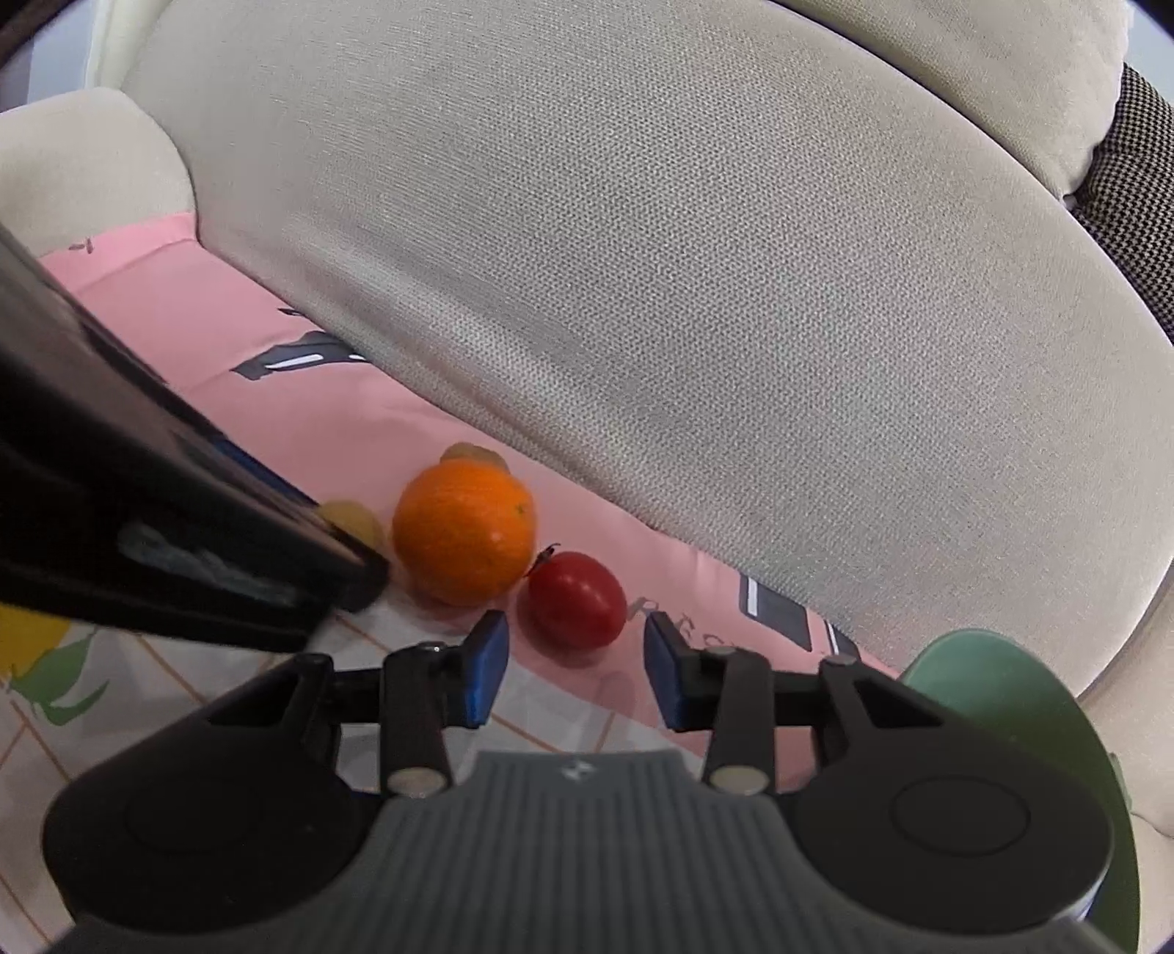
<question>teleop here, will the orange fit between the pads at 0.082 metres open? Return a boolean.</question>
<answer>True</answer>
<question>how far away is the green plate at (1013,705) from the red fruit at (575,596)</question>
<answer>0.177 metres.</answer>
